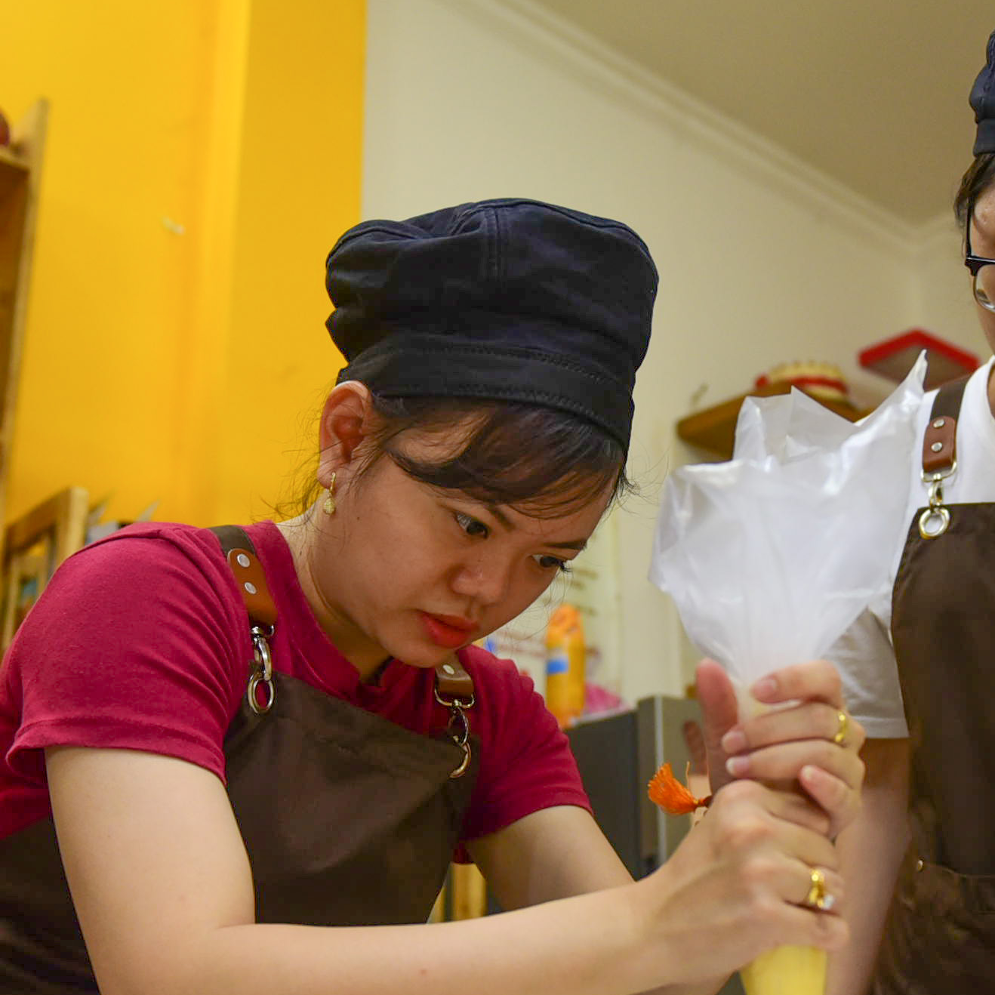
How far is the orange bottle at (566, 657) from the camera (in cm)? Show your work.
Endpoints: (566, 603), (565, 725)
Physical size ≈ 28.5 cm
Apparent size = √((566 − 565)² + (725 − 603)²) = 122 px
Focal length ≈ 1410 px
Distance from the camera = focal length × physical size ÷ apparent size = 1410 × 28.5 ÷ 122 = 329.4 cm
